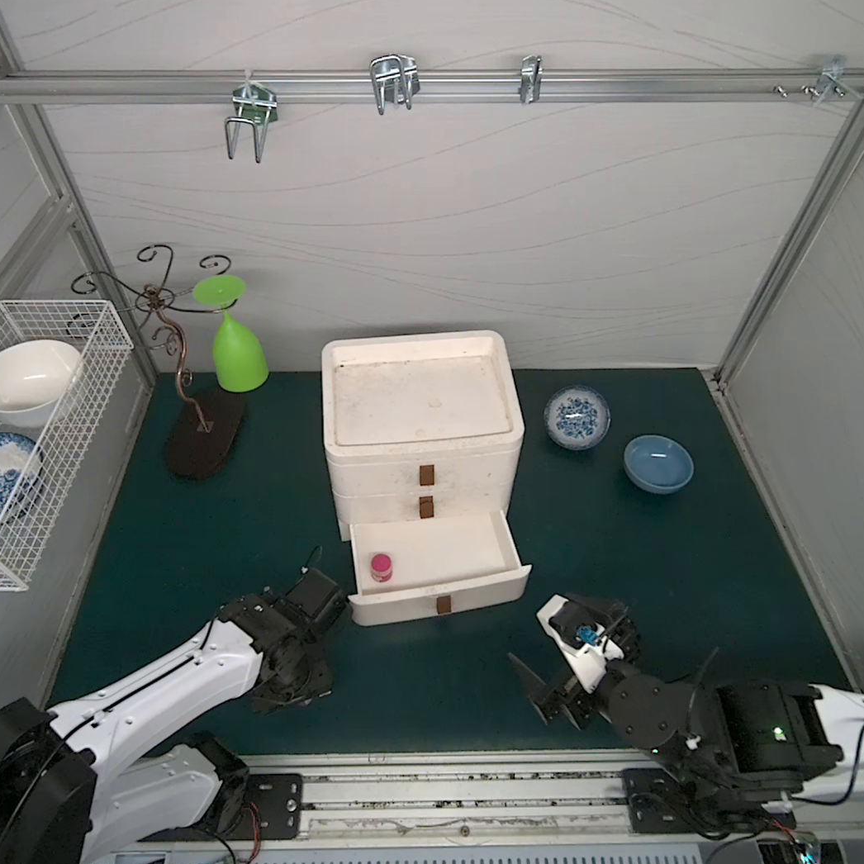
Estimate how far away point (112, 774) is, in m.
0.445
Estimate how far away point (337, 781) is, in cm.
77.8
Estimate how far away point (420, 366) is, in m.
0.919
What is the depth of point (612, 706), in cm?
50.4
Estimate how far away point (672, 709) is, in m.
0.481
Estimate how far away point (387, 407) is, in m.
0.863
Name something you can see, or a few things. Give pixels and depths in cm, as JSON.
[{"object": "small blue patterned bowl", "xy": [578, 418], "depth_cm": 113.8}, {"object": "plain blue bowl", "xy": [661, 464], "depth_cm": 107.6}, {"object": "dark metal glass rack", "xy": [195, 447], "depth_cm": 110.1}, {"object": "green upturned wine glass", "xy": [239, 363], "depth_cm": 94.5}]
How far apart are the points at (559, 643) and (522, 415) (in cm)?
34.1
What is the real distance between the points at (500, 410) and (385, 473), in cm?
18.8
